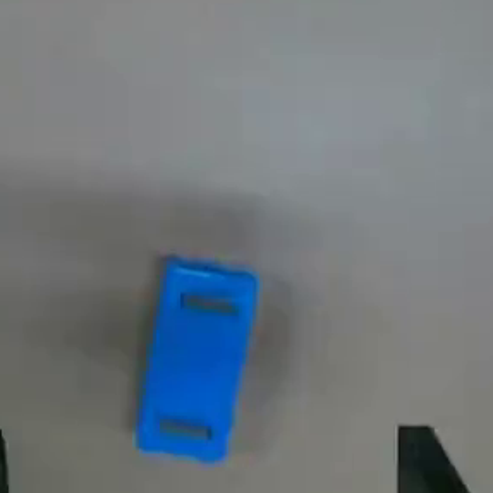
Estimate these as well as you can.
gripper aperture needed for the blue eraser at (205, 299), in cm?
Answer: About 5.1 cm.
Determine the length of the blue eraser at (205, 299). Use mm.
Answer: close to 109 mm
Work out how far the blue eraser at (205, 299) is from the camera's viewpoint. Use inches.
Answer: 14.6 in.
